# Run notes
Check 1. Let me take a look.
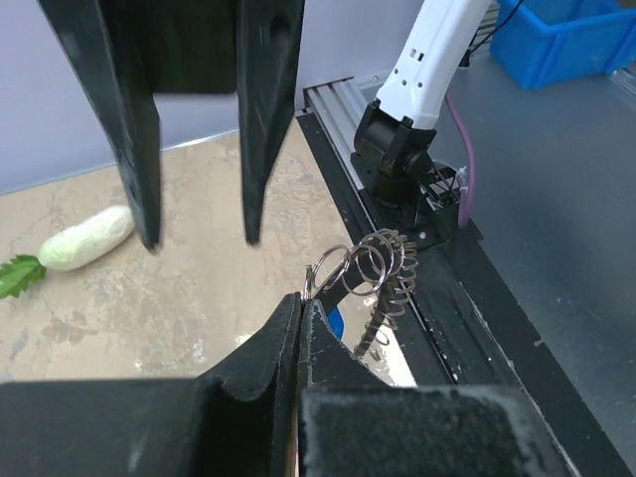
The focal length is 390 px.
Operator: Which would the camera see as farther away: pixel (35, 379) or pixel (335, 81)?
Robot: pixel (335, 81)
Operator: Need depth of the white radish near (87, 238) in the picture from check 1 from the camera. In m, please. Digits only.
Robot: 0.511
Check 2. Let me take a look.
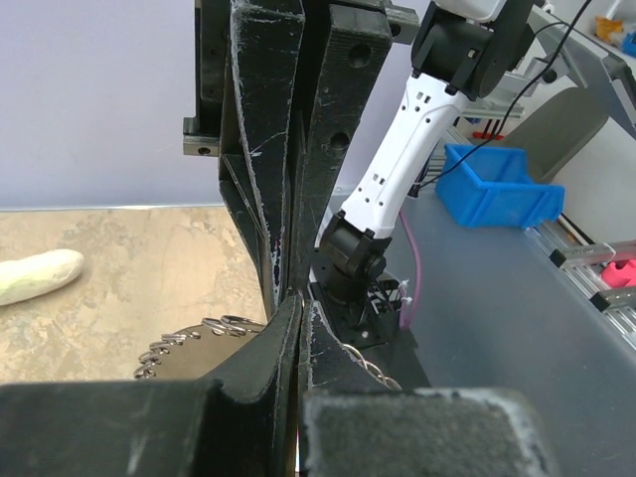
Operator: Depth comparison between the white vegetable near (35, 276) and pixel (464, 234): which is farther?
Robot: pixel (464, 234)
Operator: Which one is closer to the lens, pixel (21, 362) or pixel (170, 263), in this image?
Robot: pixel (21, 362)
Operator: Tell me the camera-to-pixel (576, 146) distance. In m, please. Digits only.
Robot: 1.739
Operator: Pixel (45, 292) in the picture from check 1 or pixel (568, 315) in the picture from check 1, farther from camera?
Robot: pixel (45, 292) in the picture from check 1
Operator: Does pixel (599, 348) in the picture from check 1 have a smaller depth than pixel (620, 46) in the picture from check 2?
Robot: Yes.
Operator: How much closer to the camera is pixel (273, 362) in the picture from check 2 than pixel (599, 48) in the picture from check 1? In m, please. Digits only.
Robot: 0.551
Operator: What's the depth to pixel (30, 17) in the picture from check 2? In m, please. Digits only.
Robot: 0.502
